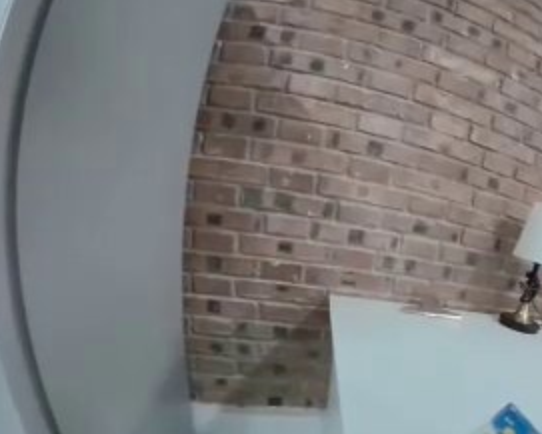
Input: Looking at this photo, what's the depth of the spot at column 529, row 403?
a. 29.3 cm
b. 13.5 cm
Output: a.
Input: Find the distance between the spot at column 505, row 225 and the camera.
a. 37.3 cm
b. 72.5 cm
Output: b.
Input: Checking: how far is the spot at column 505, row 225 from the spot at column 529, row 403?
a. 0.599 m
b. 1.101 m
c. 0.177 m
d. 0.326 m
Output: a.
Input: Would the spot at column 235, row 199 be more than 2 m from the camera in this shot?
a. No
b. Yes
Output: a.
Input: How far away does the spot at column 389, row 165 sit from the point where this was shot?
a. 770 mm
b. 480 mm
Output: a.
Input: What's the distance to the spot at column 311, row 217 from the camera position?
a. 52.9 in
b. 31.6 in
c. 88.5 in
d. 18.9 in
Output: b.
